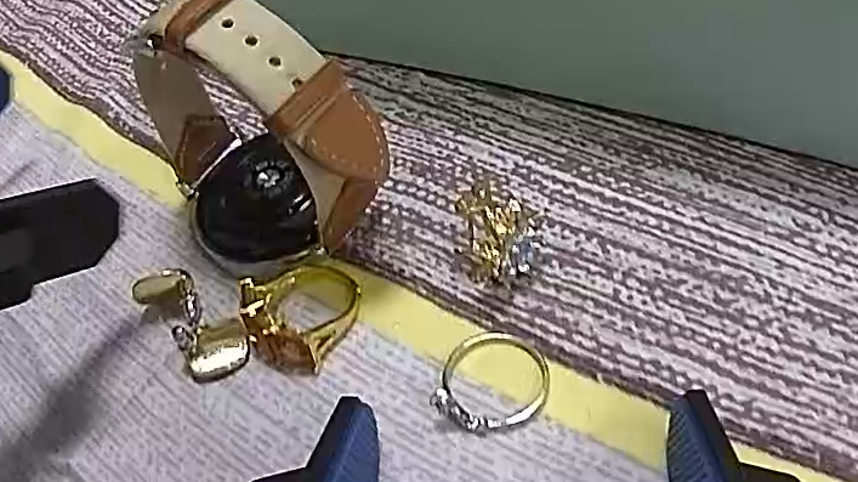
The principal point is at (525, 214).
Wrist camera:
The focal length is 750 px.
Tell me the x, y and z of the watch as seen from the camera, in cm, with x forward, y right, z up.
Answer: (15.7, -5.5, 0.5)
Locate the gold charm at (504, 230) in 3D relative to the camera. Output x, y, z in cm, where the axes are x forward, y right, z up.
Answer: (14.2, -0.4, -0.2)
